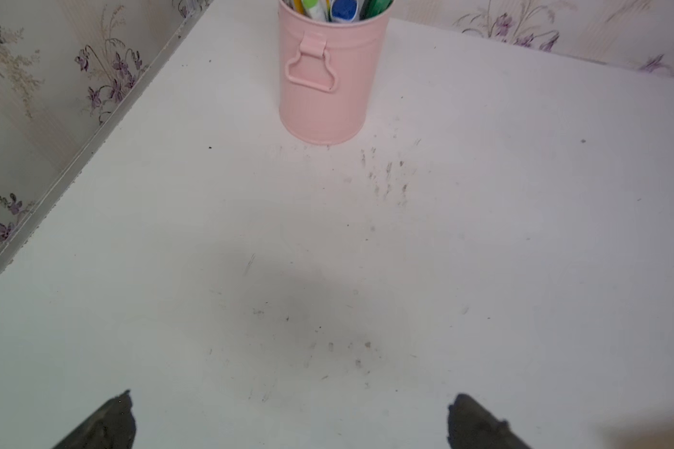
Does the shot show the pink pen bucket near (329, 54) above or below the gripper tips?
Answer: Above.
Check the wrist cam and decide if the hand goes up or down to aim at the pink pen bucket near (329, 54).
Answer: Up.
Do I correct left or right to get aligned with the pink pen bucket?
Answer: Right.
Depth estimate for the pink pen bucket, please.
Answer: About 24.7 cm.
